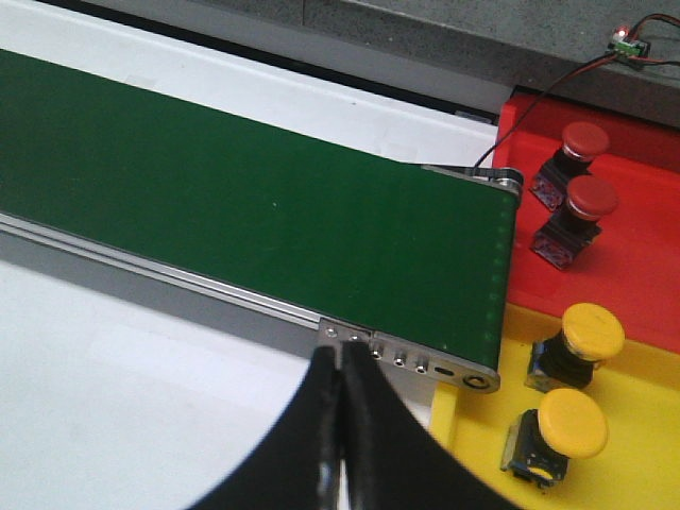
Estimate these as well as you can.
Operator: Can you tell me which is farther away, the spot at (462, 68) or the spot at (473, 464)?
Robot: The spot at (462, 68)
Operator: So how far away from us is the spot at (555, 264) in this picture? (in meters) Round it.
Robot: ~0.44 m
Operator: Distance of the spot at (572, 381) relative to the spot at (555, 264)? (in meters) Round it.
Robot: ~0.12 m
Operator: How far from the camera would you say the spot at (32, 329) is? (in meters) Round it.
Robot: ~0.37 m
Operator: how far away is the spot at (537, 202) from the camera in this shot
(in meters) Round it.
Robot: ~0.49 m
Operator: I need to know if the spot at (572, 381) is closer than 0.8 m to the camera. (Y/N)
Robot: Y
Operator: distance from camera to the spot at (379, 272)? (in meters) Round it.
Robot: ~0.34 m
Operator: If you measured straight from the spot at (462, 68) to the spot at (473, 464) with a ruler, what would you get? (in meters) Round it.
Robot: ~0.35 m
